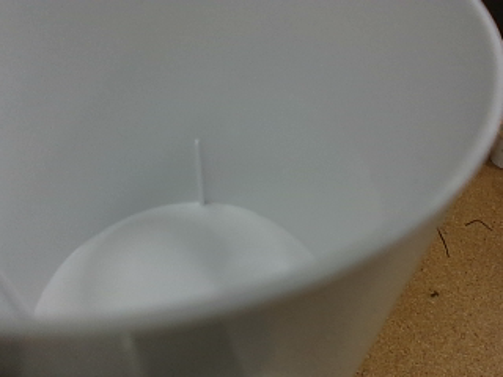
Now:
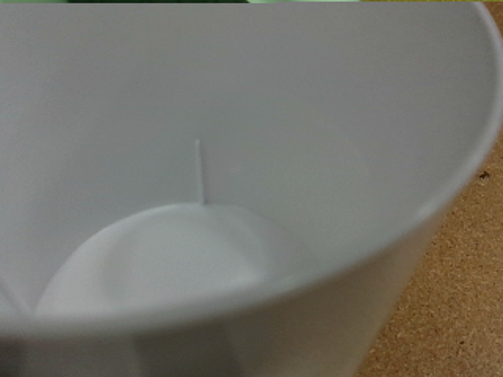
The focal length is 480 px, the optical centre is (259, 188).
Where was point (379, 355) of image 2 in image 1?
out of view
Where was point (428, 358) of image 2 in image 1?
out of view
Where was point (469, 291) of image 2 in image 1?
out of view
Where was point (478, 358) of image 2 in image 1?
out of view
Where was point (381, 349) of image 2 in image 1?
out of view
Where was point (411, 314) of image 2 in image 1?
out of view
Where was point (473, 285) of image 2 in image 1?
out of view
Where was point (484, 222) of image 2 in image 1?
[431, 335]
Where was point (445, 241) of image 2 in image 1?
[400, 350]
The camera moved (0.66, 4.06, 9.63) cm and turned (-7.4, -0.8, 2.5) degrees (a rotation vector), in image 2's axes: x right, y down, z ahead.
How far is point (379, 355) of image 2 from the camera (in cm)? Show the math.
Match in image 1: out of view, so can't triangulate
Depth by eye ≈ 24.6 cm
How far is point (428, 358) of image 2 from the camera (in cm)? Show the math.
Match in image 1: out of view, so can't triangulate
Depth by eye ≈ 24.6 cm
